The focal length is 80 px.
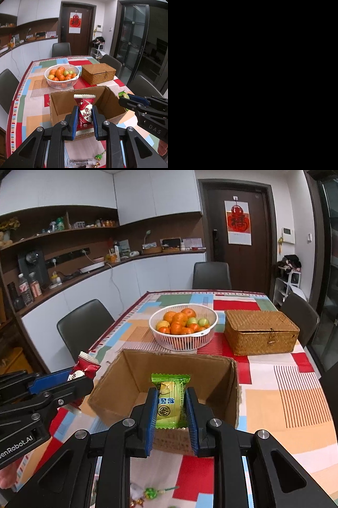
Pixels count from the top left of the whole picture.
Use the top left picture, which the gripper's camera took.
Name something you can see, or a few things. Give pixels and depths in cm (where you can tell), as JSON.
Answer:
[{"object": "patchwork tablecloth", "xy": [34, 116], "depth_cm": 32.4}, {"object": "open cardboard box", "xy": [62, 103], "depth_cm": 31.0}, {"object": "red snack packet", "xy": [85, 112], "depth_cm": 10.8}, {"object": "green packet", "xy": [123, 95]}, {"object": "lidded wicker box", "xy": [98, 73], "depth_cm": 53.8}]

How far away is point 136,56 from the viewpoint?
4.096 ft

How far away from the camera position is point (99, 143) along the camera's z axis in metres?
0.260

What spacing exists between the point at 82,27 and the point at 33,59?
1.643 meters

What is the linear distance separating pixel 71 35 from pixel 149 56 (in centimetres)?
304.0

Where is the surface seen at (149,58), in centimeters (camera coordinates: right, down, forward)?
(253.1, -103.1, 218.5)

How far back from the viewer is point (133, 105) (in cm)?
11.9

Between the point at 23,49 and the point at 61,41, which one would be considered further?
the point at 61,41

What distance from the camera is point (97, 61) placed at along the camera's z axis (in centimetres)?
100.4

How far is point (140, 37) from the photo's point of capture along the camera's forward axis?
3.349ft

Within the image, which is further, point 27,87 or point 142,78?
point 142,78

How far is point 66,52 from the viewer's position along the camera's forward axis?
1517mm

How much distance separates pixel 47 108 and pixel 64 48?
1.434 meters

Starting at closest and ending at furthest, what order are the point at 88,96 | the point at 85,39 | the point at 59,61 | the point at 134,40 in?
the point at 88,96
the point at 59,61
the point at 134,40
the point at 85,39

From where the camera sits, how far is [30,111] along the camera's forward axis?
13.43 inches

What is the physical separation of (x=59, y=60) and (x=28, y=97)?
631 millimetres

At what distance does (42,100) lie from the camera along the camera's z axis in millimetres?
418

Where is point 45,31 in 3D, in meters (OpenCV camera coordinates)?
(-0.950, -1.331, 1.513)
